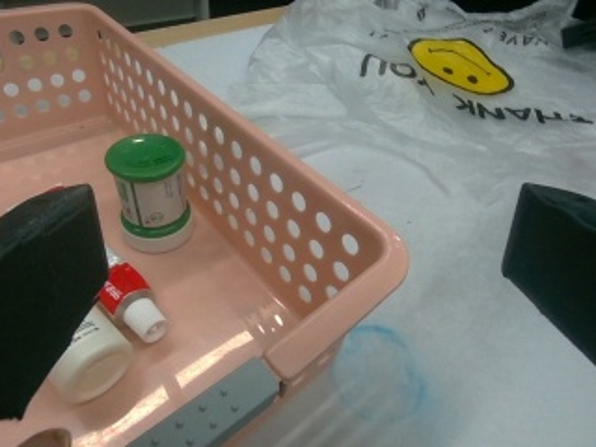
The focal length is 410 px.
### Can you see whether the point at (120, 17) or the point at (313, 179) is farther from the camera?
The point at (120, 17) is further.

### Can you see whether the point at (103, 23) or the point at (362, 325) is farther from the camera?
The point at (103, 23) is further.

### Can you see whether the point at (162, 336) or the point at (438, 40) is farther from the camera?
The point at (438, 40) is further.

